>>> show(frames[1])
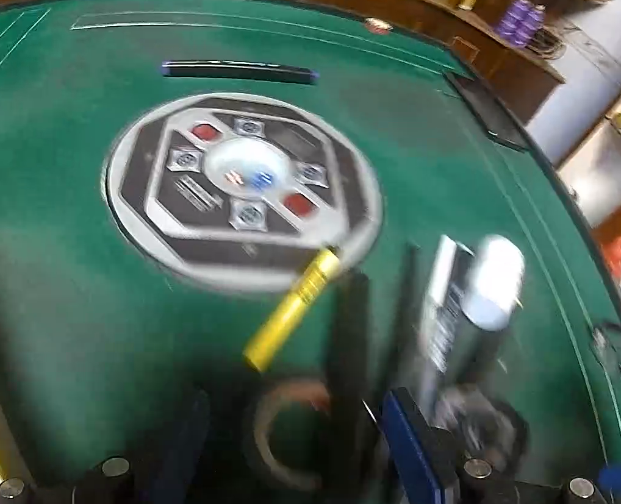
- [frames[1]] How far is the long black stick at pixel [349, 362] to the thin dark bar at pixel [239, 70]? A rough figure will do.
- About 28 centimetres
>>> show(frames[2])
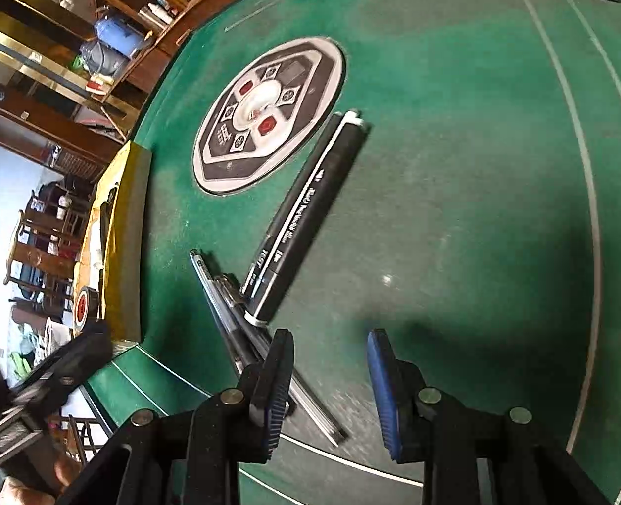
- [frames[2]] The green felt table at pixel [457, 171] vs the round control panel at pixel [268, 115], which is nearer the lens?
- The green felt table
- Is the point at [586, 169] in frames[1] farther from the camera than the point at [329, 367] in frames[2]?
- Yep
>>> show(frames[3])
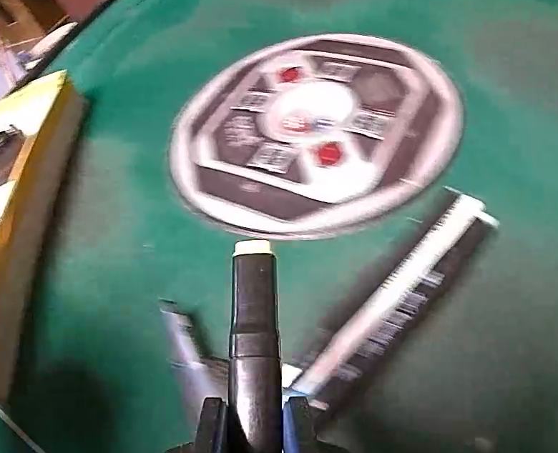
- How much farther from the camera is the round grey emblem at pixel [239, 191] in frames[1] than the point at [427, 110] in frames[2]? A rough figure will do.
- 7 centimetres
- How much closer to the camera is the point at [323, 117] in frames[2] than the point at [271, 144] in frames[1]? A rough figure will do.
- 6 centimetres
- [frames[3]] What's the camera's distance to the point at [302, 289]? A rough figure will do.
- About 22 centimetres
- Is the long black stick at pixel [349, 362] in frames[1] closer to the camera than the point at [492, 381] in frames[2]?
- Nope
